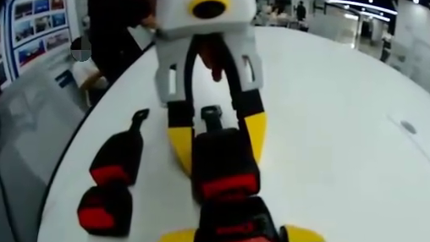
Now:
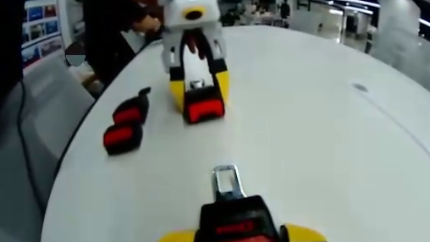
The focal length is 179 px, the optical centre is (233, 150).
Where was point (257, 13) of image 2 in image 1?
[273, 14]
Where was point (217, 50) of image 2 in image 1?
[247, 73]
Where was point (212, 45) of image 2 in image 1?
[239, 64]
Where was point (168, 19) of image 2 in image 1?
[162, 17]
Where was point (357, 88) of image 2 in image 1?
[404, 126]
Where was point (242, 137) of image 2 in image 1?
hidden
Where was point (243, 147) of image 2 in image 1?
out of view
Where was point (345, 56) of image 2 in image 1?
[378, 73]
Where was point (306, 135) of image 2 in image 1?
[367, 226]
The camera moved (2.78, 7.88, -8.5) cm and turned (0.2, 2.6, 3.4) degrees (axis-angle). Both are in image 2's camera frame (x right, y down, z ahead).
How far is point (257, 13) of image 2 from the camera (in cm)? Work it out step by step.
In image 1: (273, 14)
Lens distortion: too large to triangulate
Depth: about 411.6 cm
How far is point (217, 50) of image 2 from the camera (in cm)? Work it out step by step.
In image 1: (247, 73)
Lens distortion: too large to triangulate
Depth: about 23.2 cm
